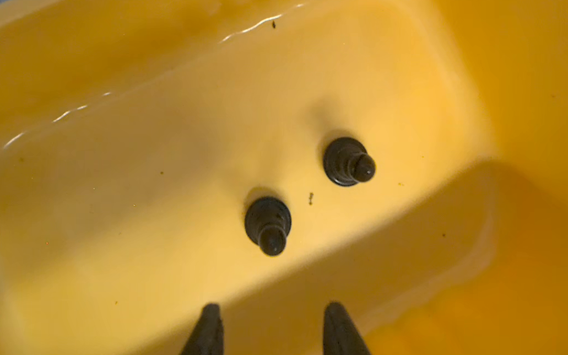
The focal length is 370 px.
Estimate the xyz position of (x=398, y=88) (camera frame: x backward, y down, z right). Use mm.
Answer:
(-164, -38, 51)

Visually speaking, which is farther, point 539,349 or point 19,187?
point 19,187

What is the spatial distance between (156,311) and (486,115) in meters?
0.16

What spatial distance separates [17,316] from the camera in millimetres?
162

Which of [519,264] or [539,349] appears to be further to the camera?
[519,264]

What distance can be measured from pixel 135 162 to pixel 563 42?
163mm

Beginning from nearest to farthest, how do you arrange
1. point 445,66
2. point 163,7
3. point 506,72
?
point 163,7, point 506,72, point 445,66

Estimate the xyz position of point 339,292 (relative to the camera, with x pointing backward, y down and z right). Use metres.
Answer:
(-0.173, 0.045, 0.024)

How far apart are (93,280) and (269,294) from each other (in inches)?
2.93

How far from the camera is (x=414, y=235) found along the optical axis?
6.80 inches

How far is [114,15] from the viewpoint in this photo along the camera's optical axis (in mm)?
110

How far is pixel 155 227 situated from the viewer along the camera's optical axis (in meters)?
0.16

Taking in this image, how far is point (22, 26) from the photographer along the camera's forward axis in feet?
0.31

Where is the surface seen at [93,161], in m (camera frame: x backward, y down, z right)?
(-0.158, -0.007, -0.081)

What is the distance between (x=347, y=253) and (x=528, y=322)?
6.7 cm

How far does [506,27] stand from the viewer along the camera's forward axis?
0.433 feet

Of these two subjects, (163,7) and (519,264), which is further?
(519,264)

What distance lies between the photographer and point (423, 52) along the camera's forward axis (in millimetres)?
163

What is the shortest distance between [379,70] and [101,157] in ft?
0.42

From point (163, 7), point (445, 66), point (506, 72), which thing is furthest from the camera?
point (445, 66)

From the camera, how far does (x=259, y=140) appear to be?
0.16 m

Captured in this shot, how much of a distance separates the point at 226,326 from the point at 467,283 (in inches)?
4.14

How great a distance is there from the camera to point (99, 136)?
0.16 metres
